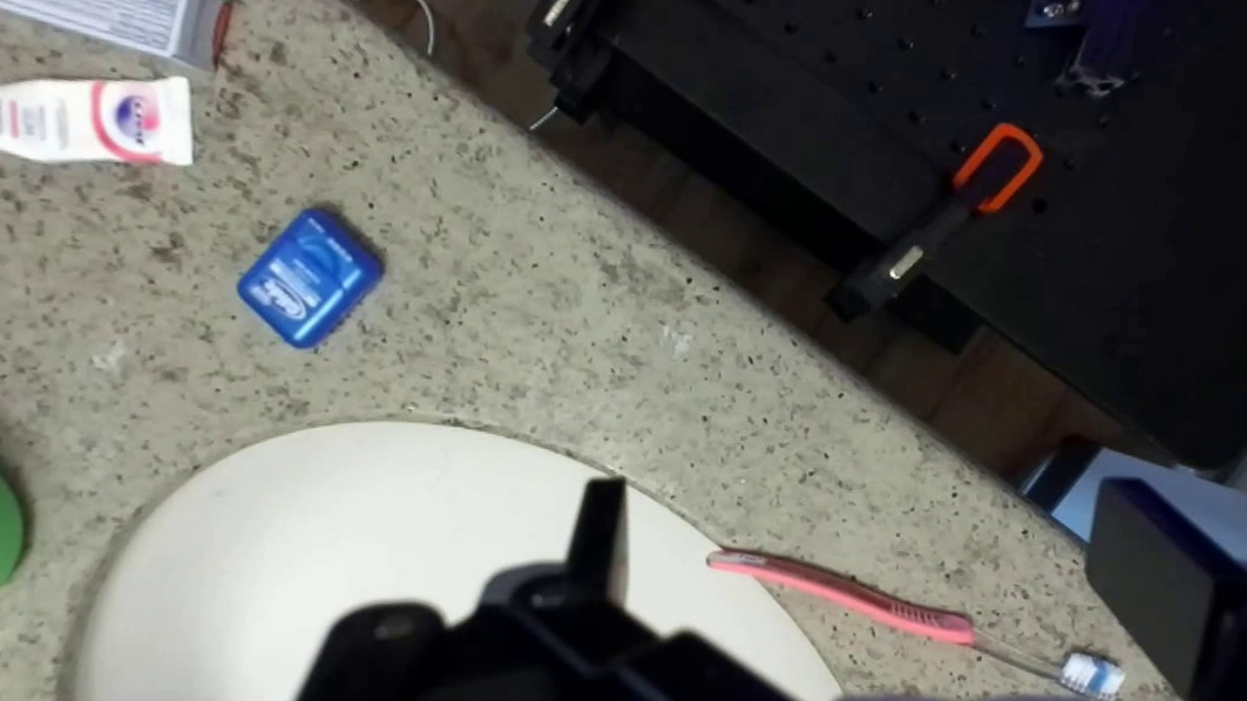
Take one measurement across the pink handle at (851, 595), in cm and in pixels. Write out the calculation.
Real size ≈ 12.4 cm
Opposite edges: (715, 551), (974, 636)
Size in pixels = √((974 − 715)² + (636 − 551)²) = 273 px
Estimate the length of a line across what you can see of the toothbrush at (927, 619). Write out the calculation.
Real size ≈ 19.4 cm
Opposite edges: (722, 549), (1119, 686)
Size in pixels = √((1119 − 722)² + (686 − 549)²) = 420 px
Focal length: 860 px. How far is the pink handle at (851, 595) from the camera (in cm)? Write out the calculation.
Distance from the camera = focal length × real size ÷ size in pixels = 860 × 12.4 ÷ 273 = 39.1 cm
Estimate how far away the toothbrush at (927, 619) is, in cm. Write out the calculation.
Distance from the camera = focal length × real size ÷ size in pixels = 860 × 19.4 ÷ 420 = 39.7 cm
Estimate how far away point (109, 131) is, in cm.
36.8
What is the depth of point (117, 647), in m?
0.40
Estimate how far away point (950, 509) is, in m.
0.39
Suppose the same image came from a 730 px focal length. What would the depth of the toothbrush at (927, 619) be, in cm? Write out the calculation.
Distance from the camera = focal length × real size ÷ size in pixels = 730 × 19.4 ÷ 420 = 33.7 cm
